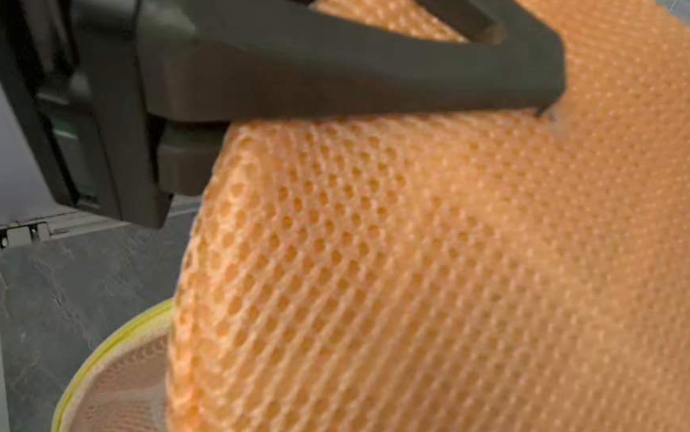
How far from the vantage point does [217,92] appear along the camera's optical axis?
0.081 meters

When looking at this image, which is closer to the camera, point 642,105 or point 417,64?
point 417,64

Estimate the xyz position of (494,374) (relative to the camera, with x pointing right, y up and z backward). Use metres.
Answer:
(0.028, -0.028, -0.107)

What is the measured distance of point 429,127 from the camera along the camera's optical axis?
0.107 meters

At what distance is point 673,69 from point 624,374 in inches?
2.95

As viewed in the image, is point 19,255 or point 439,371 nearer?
point 439,371

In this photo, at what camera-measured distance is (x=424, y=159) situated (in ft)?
0.345

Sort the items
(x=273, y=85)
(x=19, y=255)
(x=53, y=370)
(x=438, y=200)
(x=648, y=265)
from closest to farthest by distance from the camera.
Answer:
1. (x=273, y=85)
2. (x=438, y=200)
3. (x=648, y=265)
4. (x=53, y=370)
5. (x=19, y=255)

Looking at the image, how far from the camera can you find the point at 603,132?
0.132m

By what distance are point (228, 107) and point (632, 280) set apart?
0.103m

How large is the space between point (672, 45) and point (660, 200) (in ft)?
0.128

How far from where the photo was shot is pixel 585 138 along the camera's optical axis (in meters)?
0.128

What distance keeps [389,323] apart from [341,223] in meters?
0.019

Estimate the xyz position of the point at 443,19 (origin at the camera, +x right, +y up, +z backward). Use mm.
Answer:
(21, 39, -115)

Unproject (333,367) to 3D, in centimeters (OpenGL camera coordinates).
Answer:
(-0.2, -2.4, -9.2)

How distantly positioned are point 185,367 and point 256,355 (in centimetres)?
1.2

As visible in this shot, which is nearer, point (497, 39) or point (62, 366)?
point (497, 39)

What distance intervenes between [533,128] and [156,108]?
0.080m

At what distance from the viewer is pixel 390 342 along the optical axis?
9.7cm

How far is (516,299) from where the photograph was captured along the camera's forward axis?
11.0 cm

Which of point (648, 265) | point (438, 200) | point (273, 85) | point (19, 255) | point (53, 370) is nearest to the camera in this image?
point (273, 85)

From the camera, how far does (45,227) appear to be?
56.3cm

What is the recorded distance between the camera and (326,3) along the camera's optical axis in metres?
0.103
